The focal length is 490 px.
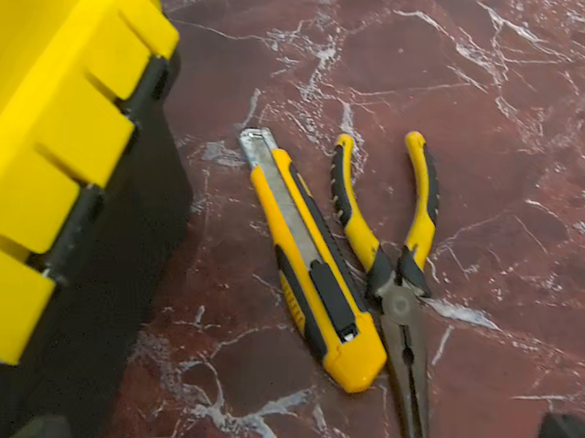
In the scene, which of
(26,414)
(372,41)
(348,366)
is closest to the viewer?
(26,414)

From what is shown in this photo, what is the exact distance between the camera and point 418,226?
27.0 cm

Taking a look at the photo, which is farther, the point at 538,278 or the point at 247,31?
the point at 247,31

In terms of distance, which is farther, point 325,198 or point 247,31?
point 247,31

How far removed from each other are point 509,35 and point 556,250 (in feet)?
0.538

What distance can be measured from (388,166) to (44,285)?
8.47 inches

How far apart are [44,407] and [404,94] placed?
263 mm

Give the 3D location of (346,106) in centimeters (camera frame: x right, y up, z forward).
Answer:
(3.8, 7.3, 33.2)

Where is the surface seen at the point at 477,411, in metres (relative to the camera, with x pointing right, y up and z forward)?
(0.088, -0.084, 0.242)

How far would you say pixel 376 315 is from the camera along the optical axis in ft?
0.856

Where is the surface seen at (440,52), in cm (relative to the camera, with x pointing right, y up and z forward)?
(10.9, 11.5, 34.7)

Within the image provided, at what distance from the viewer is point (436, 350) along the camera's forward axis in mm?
256

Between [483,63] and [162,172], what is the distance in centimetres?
23.6

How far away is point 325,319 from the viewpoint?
24.9cm

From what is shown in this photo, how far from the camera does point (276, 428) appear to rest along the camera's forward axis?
24.7 cm

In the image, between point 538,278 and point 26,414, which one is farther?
point 538,278

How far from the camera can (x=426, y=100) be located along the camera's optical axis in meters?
0.329

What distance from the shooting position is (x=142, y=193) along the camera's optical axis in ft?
0.757

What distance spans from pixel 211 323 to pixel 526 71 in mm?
262

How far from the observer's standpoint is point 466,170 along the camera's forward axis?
0.986 feet

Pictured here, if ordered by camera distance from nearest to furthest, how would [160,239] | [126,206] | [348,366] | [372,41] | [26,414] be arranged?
[26,414] < [126,206] < [348,366] < [160,239] < [372,41]

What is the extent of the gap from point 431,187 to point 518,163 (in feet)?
0.217

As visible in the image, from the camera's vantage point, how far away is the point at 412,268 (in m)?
0.261
